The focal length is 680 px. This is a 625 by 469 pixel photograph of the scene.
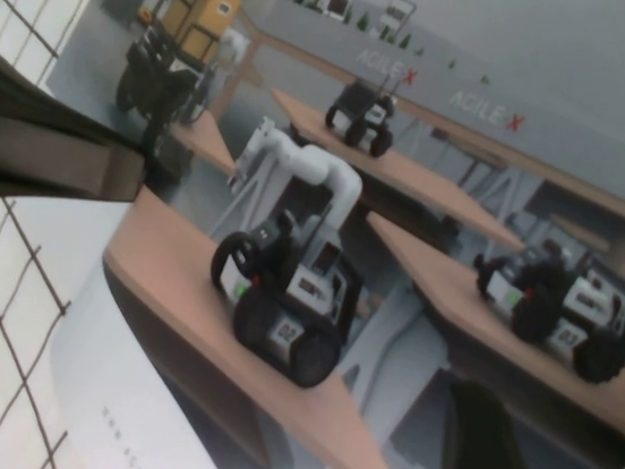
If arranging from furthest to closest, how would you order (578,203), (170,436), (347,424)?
(170,436), (347,424), (578,203)

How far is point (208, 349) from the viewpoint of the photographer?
213mm

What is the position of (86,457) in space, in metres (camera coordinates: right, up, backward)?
(-0.079, -0.078, -0.241)

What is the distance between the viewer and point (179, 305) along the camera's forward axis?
0.749 feet

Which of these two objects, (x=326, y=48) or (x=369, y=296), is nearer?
(x=369, y=296)

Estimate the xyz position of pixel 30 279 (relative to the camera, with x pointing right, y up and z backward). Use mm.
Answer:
(-138, -22, -337)

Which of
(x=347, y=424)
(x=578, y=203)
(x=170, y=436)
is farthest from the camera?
(x=170, y=436)

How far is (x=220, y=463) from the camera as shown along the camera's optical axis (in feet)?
0.651

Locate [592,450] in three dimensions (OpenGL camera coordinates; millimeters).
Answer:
(56, -43, -137)

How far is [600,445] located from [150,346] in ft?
0.485

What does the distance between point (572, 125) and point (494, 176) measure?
0.068ft

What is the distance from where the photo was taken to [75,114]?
0.835ft

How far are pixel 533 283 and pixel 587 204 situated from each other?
2.1cm

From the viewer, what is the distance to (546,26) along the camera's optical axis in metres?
0.171

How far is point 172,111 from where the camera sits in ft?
0.897

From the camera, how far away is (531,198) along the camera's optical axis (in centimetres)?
16.0

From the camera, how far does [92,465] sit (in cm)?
23.6

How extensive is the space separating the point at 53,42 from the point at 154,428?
0.266 meters

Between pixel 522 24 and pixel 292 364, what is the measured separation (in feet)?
0.352

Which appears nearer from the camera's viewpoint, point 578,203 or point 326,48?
point 578,203

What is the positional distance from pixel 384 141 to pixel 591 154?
0.057 meters

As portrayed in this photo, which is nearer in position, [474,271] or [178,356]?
[474,271]

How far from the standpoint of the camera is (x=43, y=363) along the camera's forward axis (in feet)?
1.007
